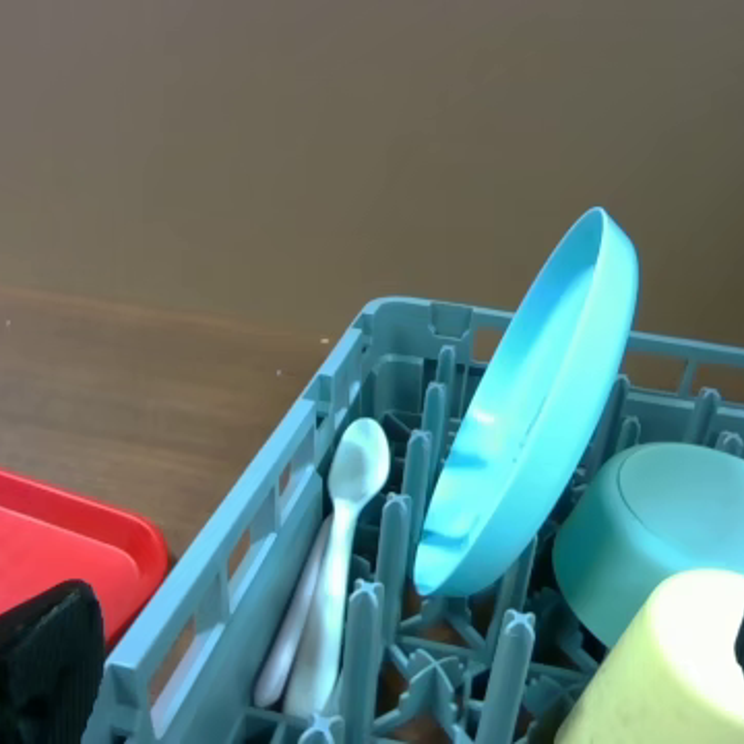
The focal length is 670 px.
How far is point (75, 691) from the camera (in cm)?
8.8
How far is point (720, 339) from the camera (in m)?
0.593
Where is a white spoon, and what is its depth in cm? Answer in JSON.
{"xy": [360, 463], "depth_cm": 35.9}
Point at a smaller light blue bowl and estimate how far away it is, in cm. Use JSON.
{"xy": [544, 447], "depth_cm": 22.3}
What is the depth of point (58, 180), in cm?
63.5
